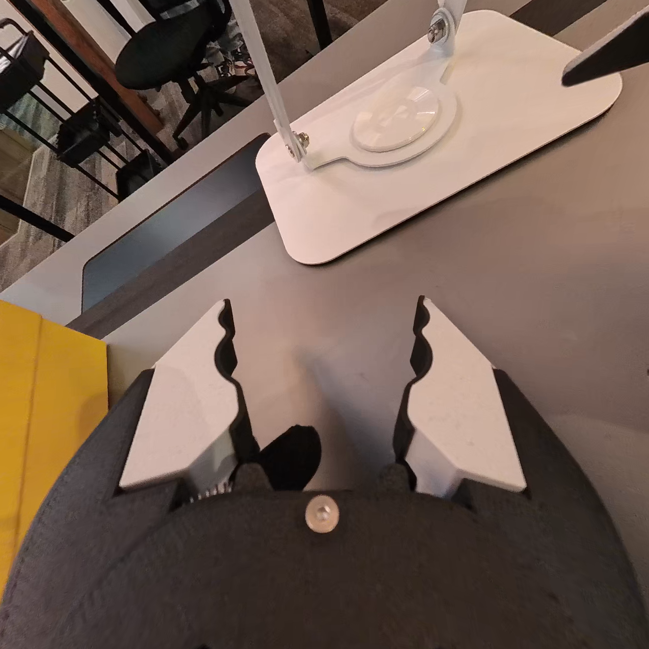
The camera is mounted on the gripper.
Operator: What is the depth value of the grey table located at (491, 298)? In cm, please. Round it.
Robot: 15 centimeters
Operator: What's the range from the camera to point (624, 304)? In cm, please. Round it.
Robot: 12 centimeters
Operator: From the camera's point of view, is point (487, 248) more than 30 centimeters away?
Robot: nope
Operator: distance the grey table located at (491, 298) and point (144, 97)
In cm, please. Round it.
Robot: 264 centimeters
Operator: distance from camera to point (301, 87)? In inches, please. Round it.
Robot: 11 inches
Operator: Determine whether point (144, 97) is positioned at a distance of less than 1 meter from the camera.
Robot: nope
